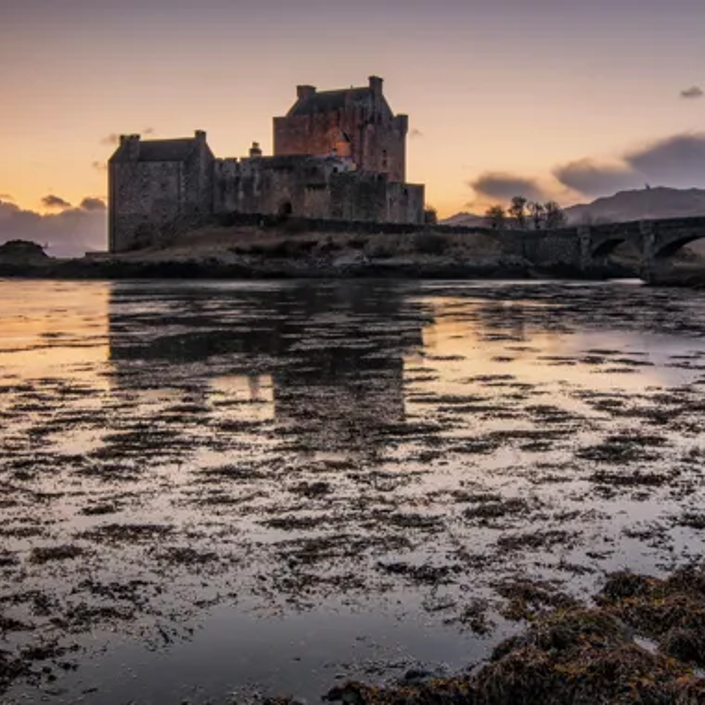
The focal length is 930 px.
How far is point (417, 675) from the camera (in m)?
4.254
